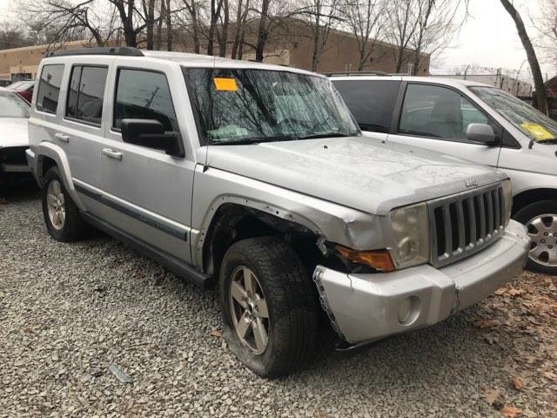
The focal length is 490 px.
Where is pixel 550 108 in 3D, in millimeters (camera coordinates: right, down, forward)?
(8534, -3154, 15328)

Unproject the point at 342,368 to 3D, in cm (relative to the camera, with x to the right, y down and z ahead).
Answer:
(40, 99, 304)

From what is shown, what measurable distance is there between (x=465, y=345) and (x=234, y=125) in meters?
2.19

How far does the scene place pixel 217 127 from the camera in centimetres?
331

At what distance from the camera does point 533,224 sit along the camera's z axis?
4.58m

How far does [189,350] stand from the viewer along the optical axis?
10.5ft

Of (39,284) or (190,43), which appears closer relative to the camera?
(39,284)

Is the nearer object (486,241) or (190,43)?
(486,241)

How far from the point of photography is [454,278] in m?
2.58

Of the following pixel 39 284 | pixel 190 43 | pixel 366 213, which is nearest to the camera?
pixel 366 213

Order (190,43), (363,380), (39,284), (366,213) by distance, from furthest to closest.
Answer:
(190,43)
(39,284)
(363,380)
(366,213)

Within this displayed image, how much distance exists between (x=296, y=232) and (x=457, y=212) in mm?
913

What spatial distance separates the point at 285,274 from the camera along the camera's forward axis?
2691mm

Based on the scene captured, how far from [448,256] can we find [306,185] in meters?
0.87

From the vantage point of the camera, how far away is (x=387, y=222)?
7.86 ft

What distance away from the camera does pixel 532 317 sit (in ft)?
12.6

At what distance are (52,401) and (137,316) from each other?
0.99 m

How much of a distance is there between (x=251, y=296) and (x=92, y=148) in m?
2.21

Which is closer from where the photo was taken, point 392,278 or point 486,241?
point 392,278

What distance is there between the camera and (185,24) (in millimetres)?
15562

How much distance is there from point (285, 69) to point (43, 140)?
9.16 feet

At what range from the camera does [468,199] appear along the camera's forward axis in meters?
2.85

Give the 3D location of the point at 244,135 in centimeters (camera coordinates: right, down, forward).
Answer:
(-24, -51, 336)
